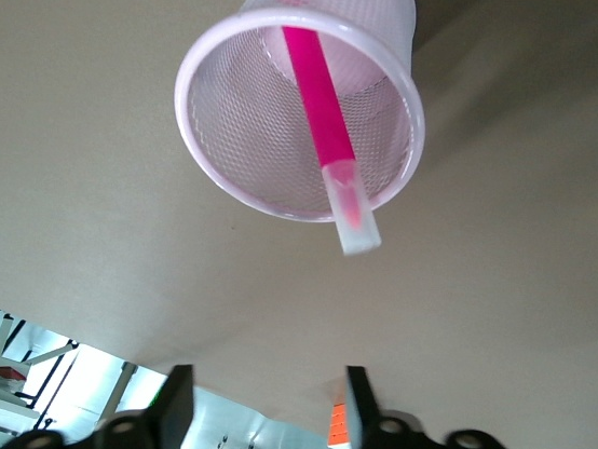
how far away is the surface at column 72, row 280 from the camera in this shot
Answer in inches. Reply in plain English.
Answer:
The distance between the camera and the surface at column 72, row 280 comes out to 19.4 inches.
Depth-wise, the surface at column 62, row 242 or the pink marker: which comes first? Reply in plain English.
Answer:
When the surface at column 62, row 242 and the pink marker are compared by distance to the camera, the closer is the pink marker.
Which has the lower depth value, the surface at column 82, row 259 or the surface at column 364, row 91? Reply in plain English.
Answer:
The nearer to the camera, of the surface at column 82, row 259 and the surface at column 364, row 91, is the surface at column 364, row 91.
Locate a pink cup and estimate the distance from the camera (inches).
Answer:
column 239, row 126, 7.3 inches
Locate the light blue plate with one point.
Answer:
I'd need a view that shows the light blue plate, and this one doesn't.
